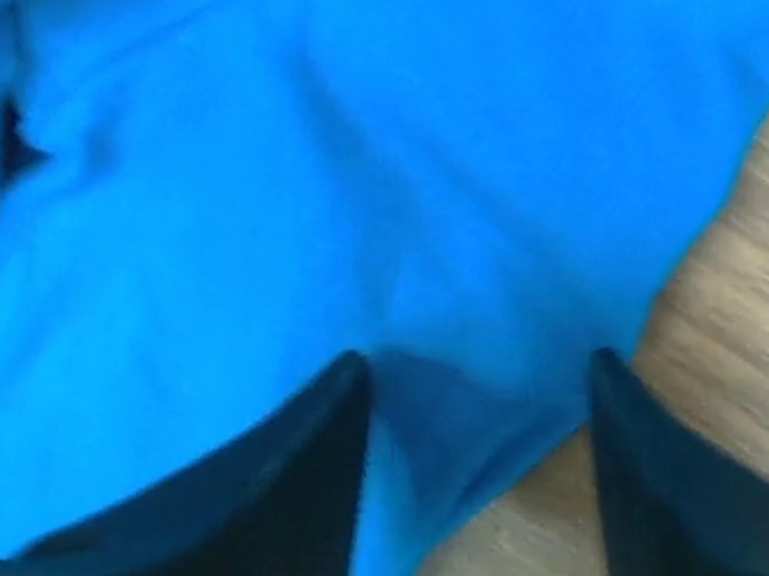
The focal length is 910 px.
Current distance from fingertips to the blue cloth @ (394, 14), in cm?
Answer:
5.9 cm.
